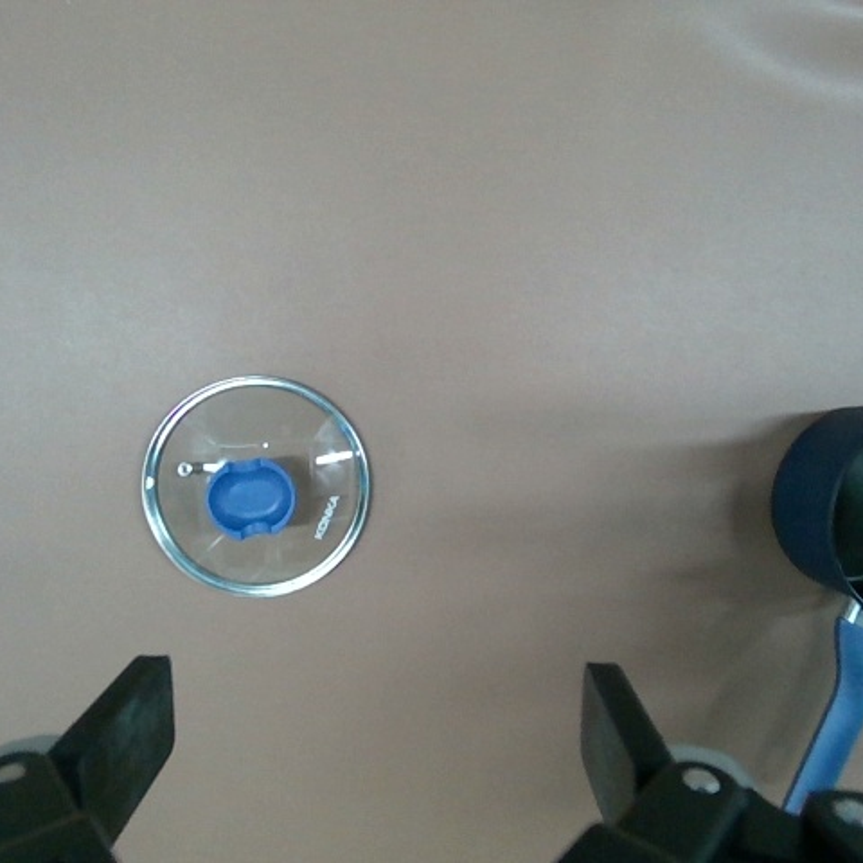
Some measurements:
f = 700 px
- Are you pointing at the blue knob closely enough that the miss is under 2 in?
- no
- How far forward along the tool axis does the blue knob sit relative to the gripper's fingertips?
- 13.3 in
